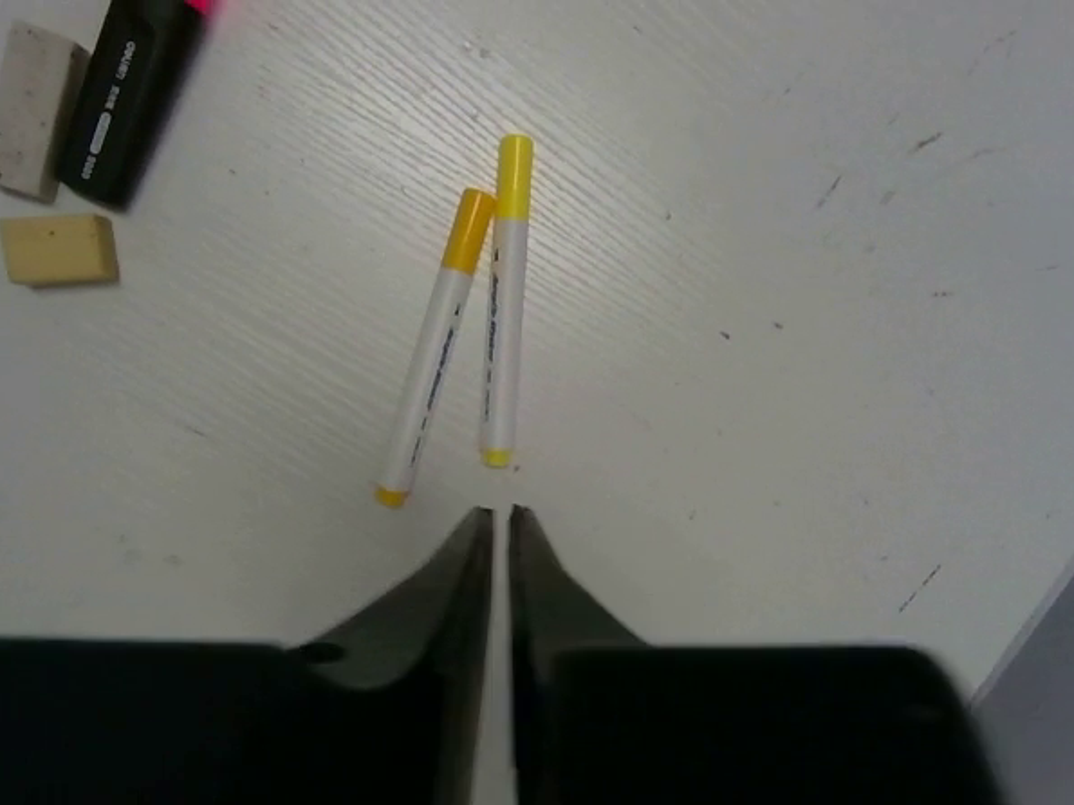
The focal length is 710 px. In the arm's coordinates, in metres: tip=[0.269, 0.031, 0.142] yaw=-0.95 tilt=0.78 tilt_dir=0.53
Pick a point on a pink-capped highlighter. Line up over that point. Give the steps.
Pink-capped highlighter: pixel (147, 44)
Spot straight below the gripper: (485, 449)
Error right in the image ≈ -0.114 m
Error up in the image ≈ 0.138 m
Image right, in the arm's axes = (cos(yaw), sin(yaw)) = (cos(-0.95), sin(-0.95)) = (0.582, -0.813)
Image up, in the arm's axes = (-sin(yaw), cos(yaw)) = (0.813, 0.582)
Move = error right · image right + error up · image up = -0.114 · (0.582, -0.813) + 0.138 · (0.813, 0.582) = (0.046, 0.173) m
Goal = tip + move = (0.269, 0.031) + (0.046, 0.173) = (0.315, 0.204) m
Distance to move = √(0.046² + 0.173²) = 0.179 m
Lined up before the move (within 0.02 m)? 0.179 ≥ 0.02, so no
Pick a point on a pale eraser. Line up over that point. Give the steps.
Pale eraser: pixel (51, 251)
Spot straight below the gripper: (485, 449)
Error right in the image ≈ -0.151 m
Error up in the image ≈ 0.070 m
Image right, in the arm's axes = (cos(yaw), sin(yaw)) = (cos(-0.95), sin(-0.95)) = (0.582, -0.813)
Image up, in the arm's axes = (-sin(yaw), cos(yaw)) = (0.813, 0.582)
Move = error right · image right + error up · image up = -0.151 · (0.582, -0.813) + 0.070 · (0.813, 0.582) = (-0.031, 0.164) m
Goal = tip + move = (0.269, 0.031) + (-0.031, 0.164) = (0.238, 0.195) m
Distance to move = √((-0.031)² + 0.164²) = 0.167 m
Lined up before the move (within 0.02 m)? 0.167 ≥ 0.02, so no
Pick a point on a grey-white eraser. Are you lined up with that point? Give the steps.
Grey-white eraser: pixel (44, 64)
Spot straight below the gripper: (485, 449)
Error right in the image ≈ -0.149 m
Error up in the image ≈ 0.132 m
Image right, in the arm's axes = (cos(yaw), sin(yaw)) = (cos(-0.95), sin(-0.95)) = (0.582, -0.813)
Image up, in the arm's axes = (-sin(yaw), cos(yaw)) = (0.813, 0.582)
Move = error right · image right + error up · image up = -0.149 · (0.582, -0.813) + 0.132 · (0.813, 0.582) = (0.021, 0.198) m
Goal = tip + move = (0.269, 0.031) + (0.021, 0.198) = (0.290, 0.229) m
Distance to move = √(0.021² + 0.198²) = 0.199 m
Lined up (within 0.02 m)? 0.199 ≥ 0.02, so no
